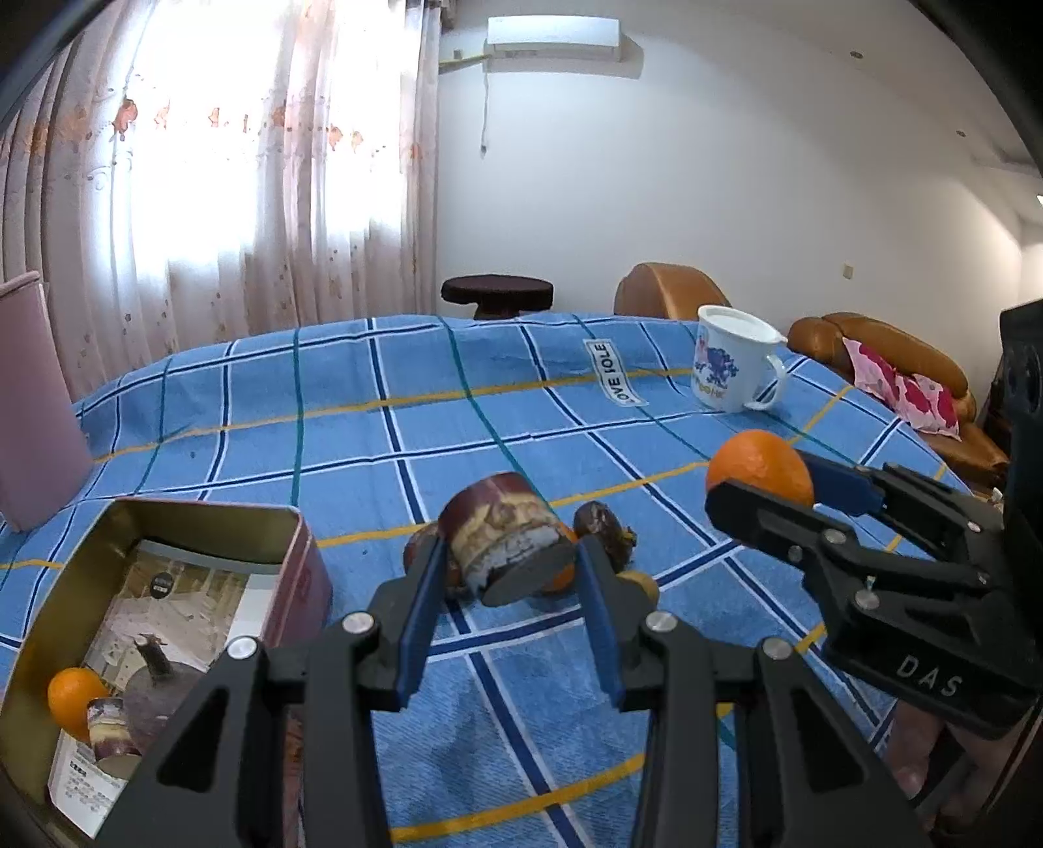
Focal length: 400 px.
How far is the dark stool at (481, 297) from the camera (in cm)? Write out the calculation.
Actual size ~ 57.9 cm
Edge pixels: (440, 297), (553, 297)
Apparent size = 553 - 440 = 113 px
Depth = focal length * actual size / apparent size = 400 * 57.9 / 113 = 205.0 cm
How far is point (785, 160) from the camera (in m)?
1.595
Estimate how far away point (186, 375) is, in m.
0.295
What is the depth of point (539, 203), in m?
2.093
